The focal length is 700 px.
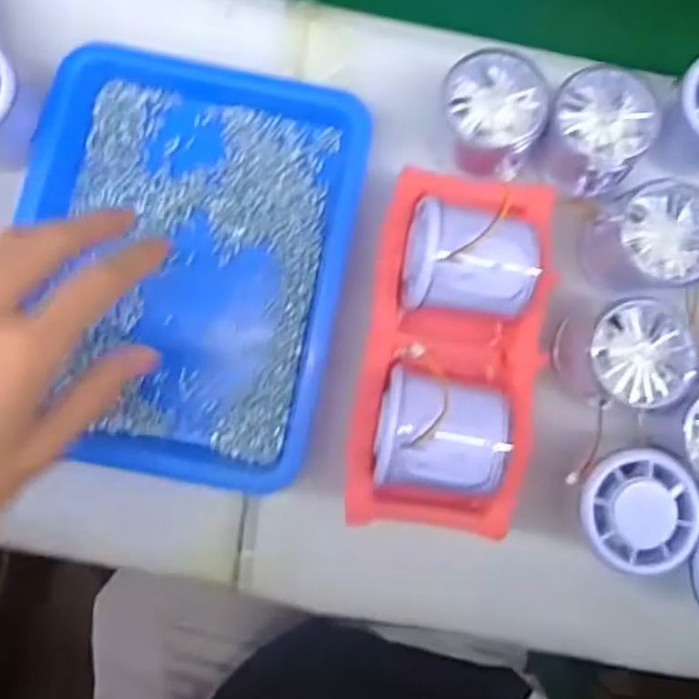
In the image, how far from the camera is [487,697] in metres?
0.574

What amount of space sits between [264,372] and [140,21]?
22.4 centimetres

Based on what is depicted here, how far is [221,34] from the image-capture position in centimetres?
40.8

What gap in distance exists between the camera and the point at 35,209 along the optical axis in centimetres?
38.1

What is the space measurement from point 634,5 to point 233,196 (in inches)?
27.52

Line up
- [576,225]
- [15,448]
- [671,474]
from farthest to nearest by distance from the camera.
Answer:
[576,225]
[671,474]
[15,448]

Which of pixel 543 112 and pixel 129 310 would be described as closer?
pixel 543 112

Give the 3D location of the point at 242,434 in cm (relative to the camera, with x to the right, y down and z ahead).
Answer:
(-5.6, 4.1, 39.1)

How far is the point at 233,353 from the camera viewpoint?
39.9 cm

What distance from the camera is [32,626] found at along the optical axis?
99.6cm

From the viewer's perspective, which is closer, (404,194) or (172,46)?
(404,194)

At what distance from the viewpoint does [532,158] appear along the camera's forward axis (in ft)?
1.260

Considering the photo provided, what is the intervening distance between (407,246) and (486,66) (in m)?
0.105

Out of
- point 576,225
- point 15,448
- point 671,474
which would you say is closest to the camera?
point 15,448

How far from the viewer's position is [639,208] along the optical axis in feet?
1.149

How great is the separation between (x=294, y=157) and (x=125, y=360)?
0.498ft

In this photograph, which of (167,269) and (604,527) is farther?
(167,269)

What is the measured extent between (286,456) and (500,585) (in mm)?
148

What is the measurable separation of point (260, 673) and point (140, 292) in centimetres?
30.0

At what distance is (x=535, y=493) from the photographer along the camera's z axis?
0.423 meters

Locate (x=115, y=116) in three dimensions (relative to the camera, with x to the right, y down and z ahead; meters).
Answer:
(-0.134, -0.137, 0.396)

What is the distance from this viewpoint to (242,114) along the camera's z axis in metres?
0.394

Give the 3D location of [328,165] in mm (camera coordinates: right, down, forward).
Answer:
(-11, -110, 394)
